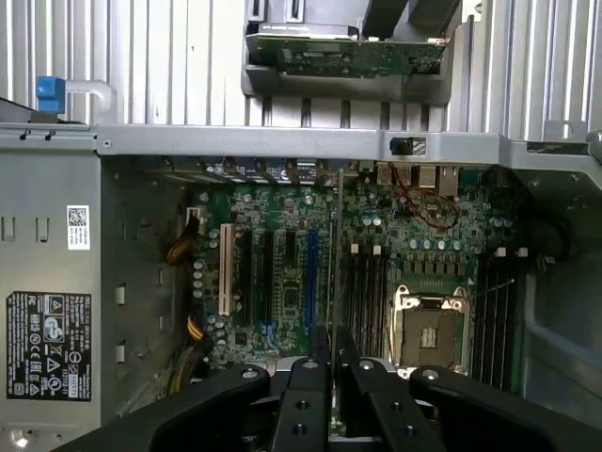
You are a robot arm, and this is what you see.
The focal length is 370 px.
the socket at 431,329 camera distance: 358 mm
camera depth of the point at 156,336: 298 mm
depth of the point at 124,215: 239 mm
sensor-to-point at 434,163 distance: 211 mm
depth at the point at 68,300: 213 mm
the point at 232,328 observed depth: 363 mm
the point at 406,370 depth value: 356 mm
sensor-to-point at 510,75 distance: 367 mm
